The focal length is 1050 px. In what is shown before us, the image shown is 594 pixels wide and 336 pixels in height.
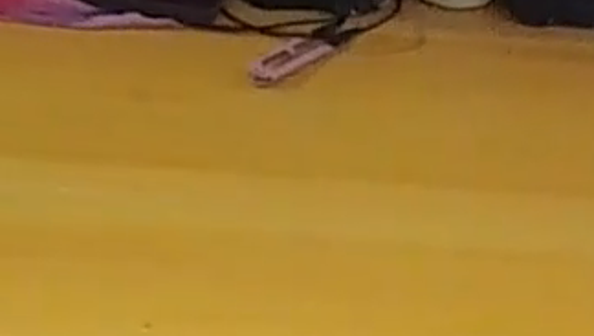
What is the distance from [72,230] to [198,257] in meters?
0.075

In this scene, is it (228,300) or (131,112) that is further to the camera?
(131,112)

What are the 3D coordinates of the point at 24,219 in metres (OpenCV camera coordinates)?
(-0.152, 0.029, 0.590)

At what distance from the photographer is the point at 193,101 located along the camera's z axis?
66.7 centimetres

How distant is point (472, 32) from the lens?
0.758 metres

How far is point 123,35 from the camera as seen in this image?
0.699 m

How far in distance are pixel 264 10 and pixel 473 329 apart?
32.2 centimetres

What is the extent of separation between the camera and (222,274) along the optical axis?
0.562m

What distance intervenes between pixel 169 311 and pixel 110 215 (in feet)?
0.273

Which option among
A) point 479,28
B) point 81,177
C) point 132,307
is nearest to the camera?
point 132,307

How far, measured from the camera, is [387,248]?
57.2cm

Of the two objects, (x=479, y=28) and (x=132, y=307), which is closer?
(x=132, y=307)

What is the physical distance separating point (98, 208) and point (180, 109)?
93 millimetres

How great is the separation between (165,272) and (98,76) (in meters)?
0.169

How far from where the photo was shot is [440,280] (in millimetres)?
557

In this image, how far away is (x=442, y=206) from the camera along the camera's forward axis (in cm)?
60.2

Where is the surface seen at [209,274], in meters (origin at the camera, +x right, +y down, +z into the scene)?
(-0.046, 0.057, 0.562)

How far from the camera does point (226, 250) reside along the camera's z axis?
57.7 centimetres

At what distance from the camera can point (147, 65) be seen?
681mm

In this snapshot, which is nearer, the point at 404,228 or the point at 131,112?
the point at 404,228

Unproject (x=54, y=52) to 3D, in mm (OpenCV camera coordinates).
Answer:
(-156, -74, 678)

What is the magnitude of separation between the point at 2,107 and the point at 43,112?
24 millimetres

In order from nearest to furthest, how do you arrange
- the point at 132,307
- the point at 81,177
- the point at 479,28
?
the point at 132,307 < the point at 81,177 < the point at 479,28
